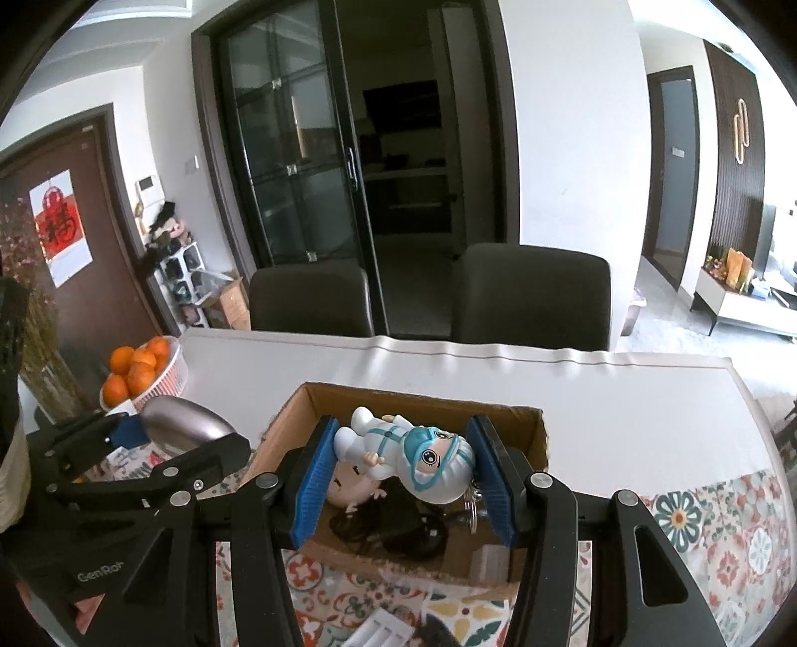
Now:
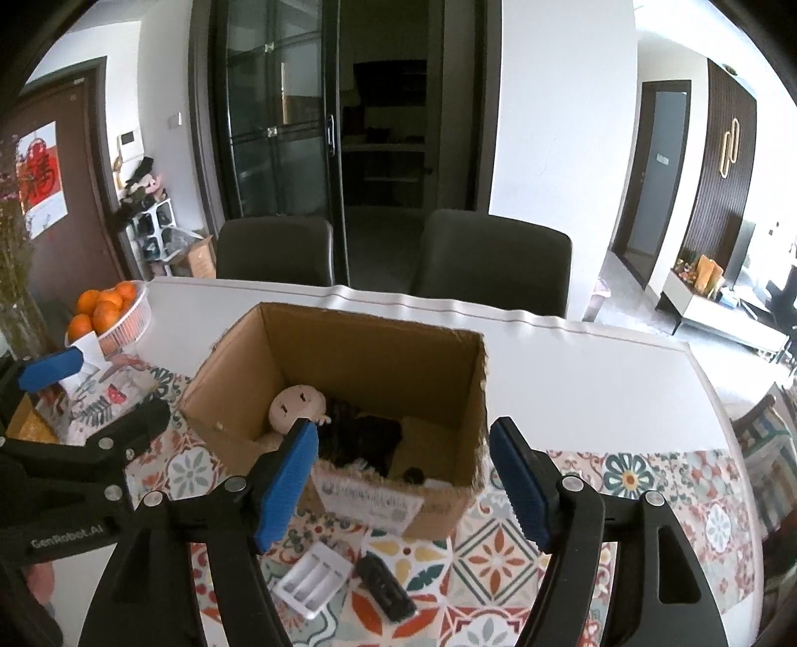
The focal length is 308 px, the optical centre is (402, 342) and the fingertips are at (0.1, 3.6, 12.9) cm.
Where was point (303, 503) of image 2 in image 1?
[362, 573]
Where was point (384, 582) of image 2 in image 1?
[445, 644]
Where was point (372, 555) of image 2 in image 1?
[432, 617]
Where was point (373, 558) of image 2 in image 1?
[434, 621]
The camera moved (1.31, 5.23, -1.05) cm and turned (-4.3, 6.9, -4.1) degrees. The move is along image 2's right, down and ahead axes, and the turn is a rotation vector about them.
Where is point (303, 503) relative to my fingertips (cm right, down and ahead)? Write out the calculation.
In image 1: (362, 573)
Lens distortion: too large to triangulate
Estimated depth ≈ 26.0 cm
Right of the camera ≈ -9.7 cm
Down from the camera ≈ 15.7 cm
Offset = (right, down, depth) − fingertips = (-9.7, 15.7, 26.0) − (0.1, 3.6, 12.9) = (-9.8, 12.1, 13.1) cm
Would closing now pinch that exact spot? no
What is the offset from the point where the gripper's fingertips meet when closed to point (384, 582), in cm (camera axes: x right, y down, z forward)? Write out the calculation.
In image 1: (445, 644)
Lens distortion: too large to triangulate
Estimated depth ≈ 20.4 cm
Right of the camera ≈ -1.5 cm
Down from the camera ≈ 20.6 cm
Offset = (right, down, depth) − fingertips = (-1.5, 20.6, 20.4) − (0.1, 3.6, 12.9) = (-1.6, 17.0, 7.5) cm
Would closing now pinch that exact spot? no
